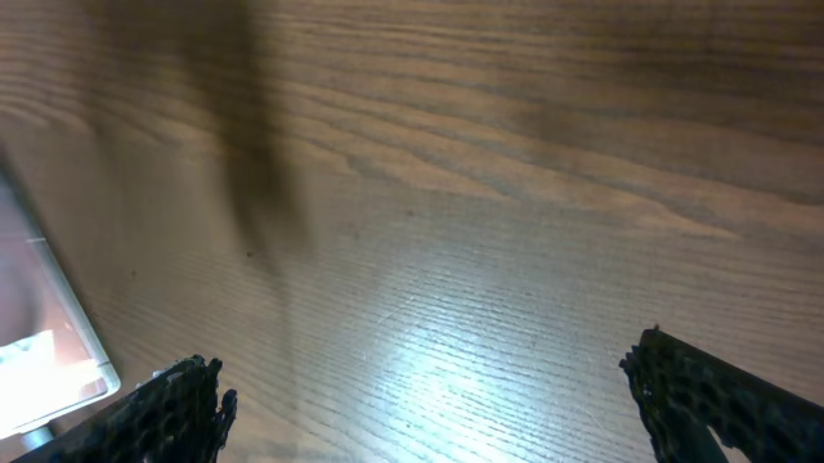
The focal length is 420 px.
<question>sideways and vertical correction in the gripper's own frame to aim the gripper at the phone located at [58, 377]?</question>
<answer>Left 0.151 m, down 0.061 m.</answer>
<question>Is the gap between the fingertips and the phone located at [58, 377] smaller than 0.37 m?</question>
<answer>Yes.</answer>
